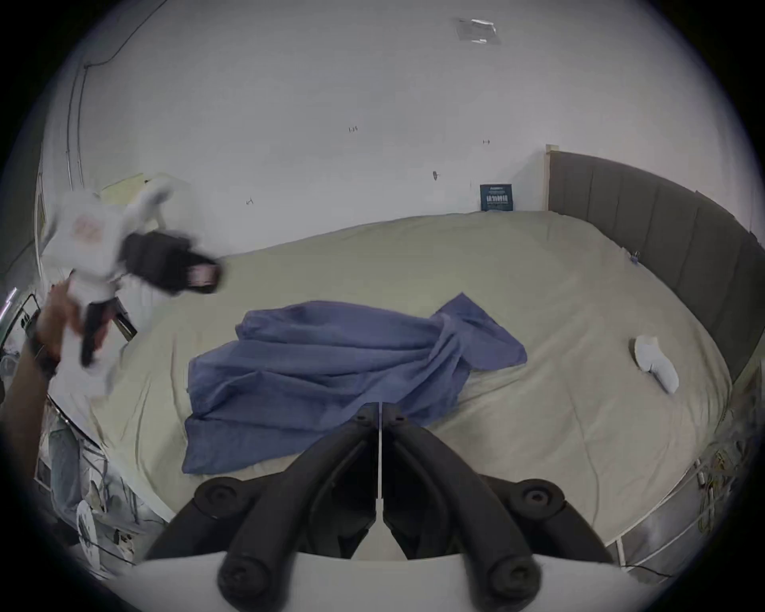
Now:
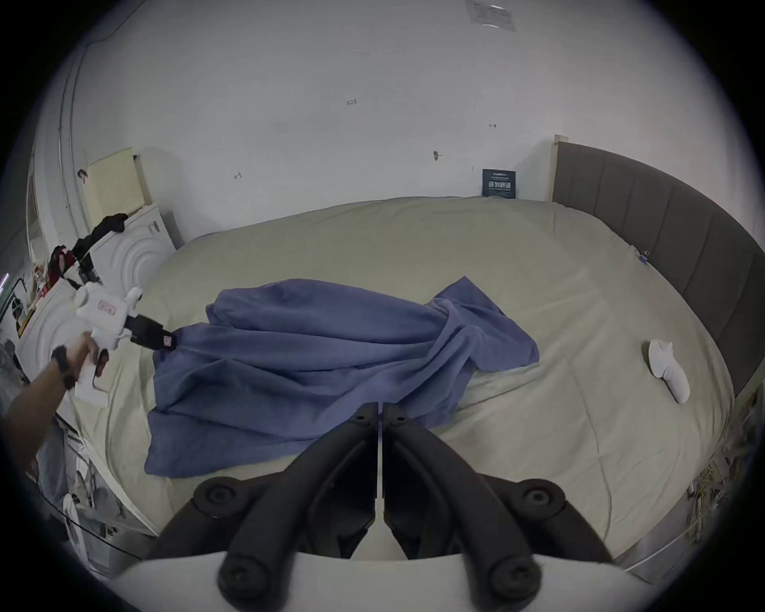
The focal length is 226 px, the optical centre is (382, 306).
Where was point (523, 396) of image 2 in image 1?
[513, 391]
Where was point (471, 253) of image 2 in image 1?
[469, 269]
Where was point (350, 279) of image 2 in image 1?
[362, 299]
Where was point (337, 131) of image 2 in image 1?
[341, 158]
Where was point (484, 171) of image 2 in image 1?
[482, 186]
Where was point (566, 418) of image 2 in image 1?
[552, 408]
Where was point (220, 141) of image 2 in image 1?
[230, 169]
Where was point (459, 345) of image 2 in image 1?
[453, 348]
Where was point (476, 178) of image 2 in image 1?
[474, 194]
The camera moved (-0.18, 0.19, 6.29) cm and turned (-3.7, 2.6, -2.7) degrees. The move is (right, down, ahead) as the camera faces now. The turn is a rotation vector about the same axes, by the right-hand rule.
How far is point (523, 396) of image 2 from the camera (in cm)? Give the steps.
Match in image 1: (513, 391)
Lens distortion: too large to triangulate
Estimated depth ~ 22.0 cm
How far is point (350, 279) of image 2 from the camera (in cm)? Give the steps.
Match in image 1: (362, 299)
Lens distortion: small
Corrected for the turn = (362, 299) rotated by (3.7, -2.6, 2.7) degrees = (352, 283)
Parallax in y = 283 - 279 = 4 px, too small to triangulate
Estimated depth ~ 44.0 cm
